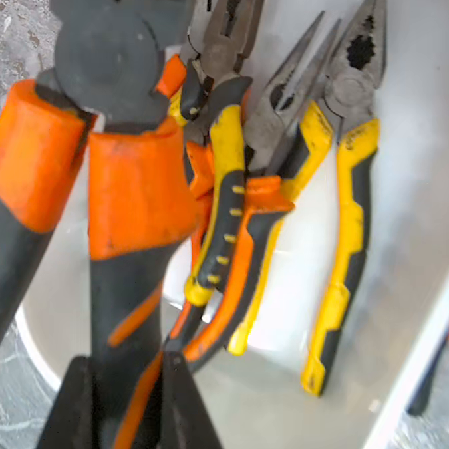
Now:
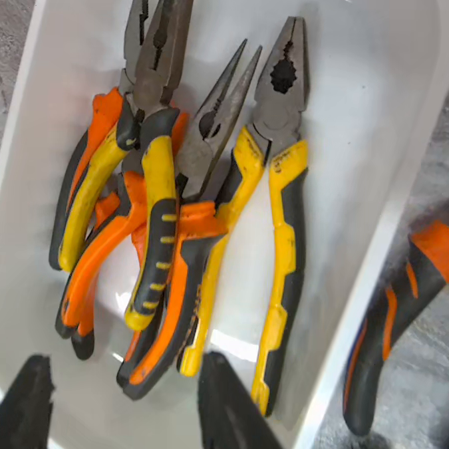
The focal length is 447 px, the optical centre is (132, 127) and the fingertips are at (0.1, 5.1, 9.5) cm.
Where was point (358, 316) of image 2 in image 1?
out of view
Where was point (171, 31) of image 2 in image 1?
out of view
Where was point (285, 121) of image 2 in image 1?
[359, 98]
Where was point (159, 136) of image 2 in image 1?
[231, 105]
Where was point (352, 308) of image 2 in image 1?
[448, 294]
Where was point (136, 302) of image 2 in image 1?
[199, 275]
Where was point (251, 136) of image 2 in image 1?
[321, 111]
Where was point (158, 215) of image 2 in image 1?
[228, 186]
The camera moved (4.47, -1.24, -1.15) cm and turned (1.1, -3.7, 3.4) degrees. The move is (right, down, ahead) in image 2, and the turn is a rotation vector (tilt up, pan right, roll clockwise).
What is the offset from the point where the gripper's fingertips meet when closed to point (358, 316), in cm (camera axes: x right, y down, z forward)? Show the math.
Match in image 1: out of view, so can't triangulate
Depth ≈ 15.5 cm
Right of the camera ≈ 7.9 cm
Down from the camera ≈ 6.1 cm
Offset = (right, down, depth) - fingertips = (7.9, 6.1, 15.5) - (0.1, 5.1, 9.5) = (7.8, 1.0, 6.0) cm
Between the fingers? no
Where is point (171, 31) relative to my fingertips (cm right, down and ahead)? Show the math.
Match in image 1: out of view, so can't triangulate
Depth ≈ 21.5 cm
Right of the camera ≈ 1.9 cm
Down from the camera ≈ -4.3 cm
Offset = (right, down, depth) - fingertips = (1.9, -4.3, 21.5) - (0.1, 5.1, 9.5) = (1.8, -9.4, 12.0) cm
Between the fingers? no
